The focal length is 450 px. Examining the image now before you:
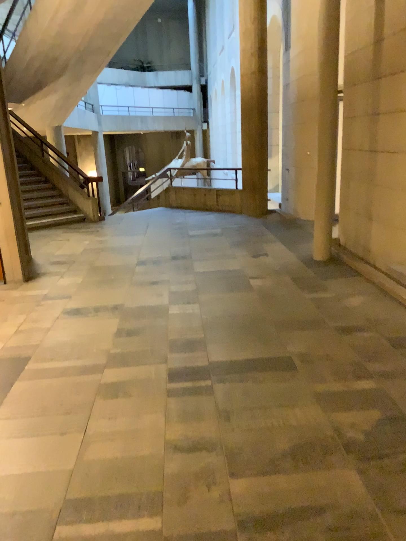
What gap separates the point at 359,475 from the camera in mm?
2111

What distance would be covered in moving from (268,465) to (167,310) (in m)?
2.29

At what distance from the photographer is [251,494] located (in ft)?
6.64

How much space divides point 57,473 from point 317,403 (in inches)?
59.0

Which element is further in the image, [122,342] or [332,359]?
[122,342]

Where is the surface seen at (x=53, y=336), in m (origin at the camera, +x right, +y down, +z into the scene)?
(-1.29, 0.62, 3.88)

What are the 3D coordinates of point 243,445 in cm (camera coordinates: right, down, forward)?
(22, 95, 236)

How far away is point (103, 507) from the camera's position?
2.00 metres

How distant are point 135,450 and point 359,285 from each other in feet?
10.8

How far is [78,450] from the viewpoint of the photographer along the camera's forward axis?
2393mm

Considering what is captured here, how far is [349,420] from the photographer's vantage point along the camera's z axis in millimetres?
2521

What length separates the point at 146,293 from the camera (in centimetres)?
483

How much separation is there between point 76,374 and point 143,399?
65cm

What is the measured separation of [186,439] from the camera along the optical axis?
7.96 feet

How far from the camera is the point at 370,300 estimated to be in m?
4.38

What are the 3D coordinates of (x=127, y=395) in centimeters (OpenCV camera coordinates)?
(-48, 84, 288)

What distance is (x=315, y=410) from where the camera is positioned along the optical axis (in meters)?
2.63

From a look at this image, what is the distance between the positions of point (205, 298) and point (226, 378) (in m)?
1.63

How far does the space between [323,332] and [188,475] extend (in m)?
1.92
